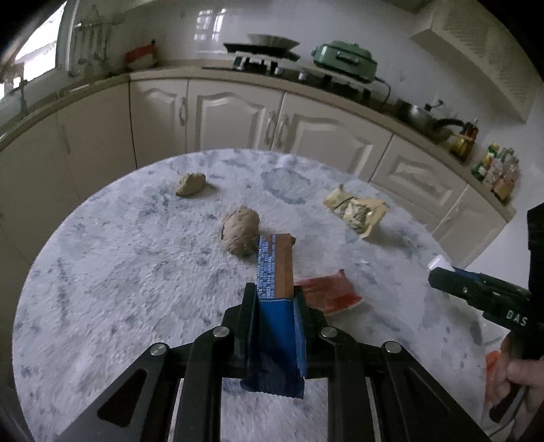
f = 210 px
Where in the image can you see the red wrapper? Answer: (328, 296)
What's the length of the vector from the spot at pixel (293, 364) to the gold wrapper at (357, 211)? I need it in inches. A rough figure will do. Answer: 7 in.
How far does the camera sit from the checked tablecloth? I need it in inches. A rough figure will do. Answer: No checked tablecloth visible.
Let me know the depth of the round marble-patterned table at (102, 272). I need it in inches. A rough figure will do. Answer: 5 in.
Can you measure the spot at pixel (278, 222) to the spot at pixel (378, 214)? I need it in inches. A rough figure will do. Answer: 4 in.
Where in the image do you see any white kitchen cabinets, and how far from the camera (in inches)? Answer: (235, 116), 29 in
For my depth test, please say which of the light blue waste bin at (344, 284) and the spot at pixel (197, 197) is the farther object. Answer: Not found.
